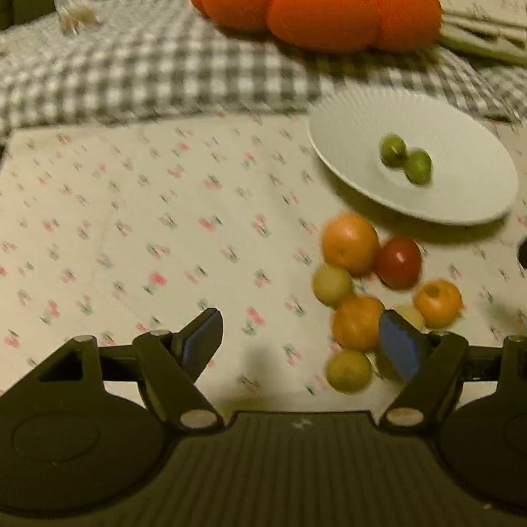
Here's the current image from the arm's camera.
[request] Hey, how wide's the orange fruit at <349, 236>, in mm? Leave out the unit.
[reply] 41
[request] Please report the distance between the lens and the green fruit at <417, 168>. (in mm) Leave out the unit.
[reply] 311
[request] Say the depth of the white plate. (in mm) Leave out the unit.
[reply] 318
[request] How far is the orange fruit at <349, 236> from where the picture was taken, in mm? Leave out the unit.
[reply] 235
